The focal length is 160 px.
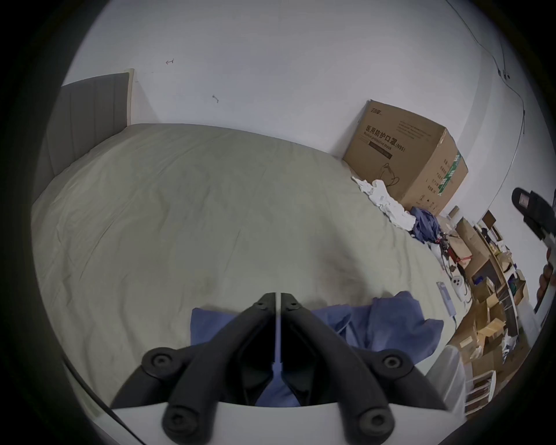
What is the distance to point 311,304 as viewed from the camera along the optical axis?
0.241m

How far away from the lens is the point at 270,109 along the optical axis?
815 mm

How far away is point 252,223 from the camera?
0.334 meters

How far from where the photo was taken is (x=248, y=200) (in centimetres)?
38.4

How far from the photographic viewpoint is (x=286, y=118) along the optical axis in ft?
2.840

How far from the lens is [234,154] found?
1.840 ft

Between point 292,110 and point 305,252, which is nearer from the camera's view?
point 305,252

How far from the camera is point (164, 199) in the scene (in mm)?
302

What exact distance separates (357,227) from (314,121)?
79.4 centimetres

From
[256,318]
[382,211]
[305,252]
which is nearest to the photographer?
[256,318]

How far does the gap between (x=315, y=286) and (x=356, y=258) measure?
146mm

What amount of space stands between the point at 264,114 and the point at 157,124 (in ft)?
2.157

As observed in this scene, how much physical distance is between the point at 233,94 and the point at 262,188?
2.353 ft

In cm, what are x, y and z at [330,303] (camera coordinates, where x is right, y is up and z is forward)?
(8.8, -13.8, 25.0)

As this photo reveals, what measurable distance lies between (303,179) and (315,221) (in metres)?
0.221

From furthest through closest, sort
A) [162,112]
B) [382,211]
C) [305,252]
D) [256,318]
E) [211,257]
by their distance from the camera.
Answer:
[162,112] → [382,211] → [305,252] → [211,257] → [256,318]

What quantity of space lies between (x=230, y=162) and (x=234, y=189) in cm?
15.7

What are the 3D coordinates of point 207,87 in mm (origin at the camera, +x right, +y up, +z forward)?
(-397, 758, 652)

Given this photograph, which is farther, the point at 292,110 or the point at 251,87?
the point at 292,110

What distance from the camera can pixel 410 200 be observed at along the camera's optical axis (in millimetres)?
627

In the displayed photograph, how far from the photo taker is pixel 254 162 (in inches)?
21.89

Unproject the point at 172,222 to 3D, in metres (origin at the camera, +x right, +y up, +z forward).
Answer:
(-0.200, 0.001, 0.269)

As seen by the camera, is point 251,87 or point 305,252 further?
point 251,87
